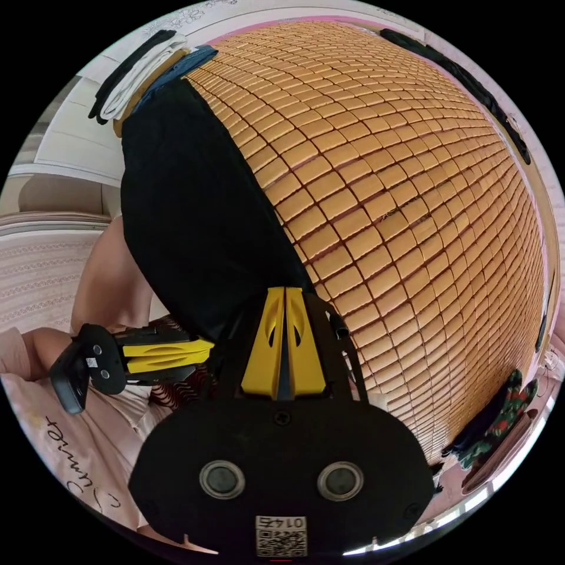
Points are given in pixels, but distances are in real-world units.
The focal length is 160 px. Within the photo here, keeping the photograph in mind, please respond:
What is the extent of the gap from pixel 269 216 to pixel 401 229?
170 mm

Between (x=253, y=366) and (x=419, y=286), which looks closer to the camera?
(x=253, y=366)

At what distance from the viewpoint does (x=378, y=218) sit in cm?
17.6

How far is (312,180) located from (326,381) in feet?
0.695

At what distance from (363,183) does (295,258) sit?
5.27 inches

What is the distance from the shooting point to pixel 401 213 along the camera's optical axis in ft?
0.559

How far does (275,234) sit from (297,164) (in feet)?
0.334

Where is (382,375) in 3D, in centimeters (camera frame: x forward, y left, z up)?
(21.3, -16.0, -13.9)

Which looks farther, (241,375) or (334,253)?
(334,253)

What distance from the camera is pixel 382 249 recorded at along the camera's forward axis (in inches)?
7.19

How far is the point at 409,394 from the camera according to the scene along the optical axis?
0.688ft

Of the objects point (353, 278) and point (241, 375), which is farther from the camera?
point (353, 278)

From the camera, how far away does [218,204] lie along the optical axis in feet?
0.593

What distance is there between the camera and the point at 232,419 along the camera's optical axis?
0.042 metres

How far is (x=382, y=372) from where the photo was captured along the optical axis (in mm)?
212

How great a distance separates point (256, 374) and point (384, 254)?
0.200 m

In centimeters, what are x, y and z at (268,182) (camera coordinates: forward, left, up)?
(18.7, 1.8, 13.5)

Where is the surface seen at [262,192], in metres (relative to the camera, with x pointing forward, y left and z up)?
(0.181, 0.024, 0.116)

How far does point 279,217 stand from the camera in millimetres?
192

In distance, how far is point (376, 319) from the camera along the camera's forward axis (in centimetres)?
20.0

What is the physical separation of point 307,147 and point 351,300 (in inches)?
8.30
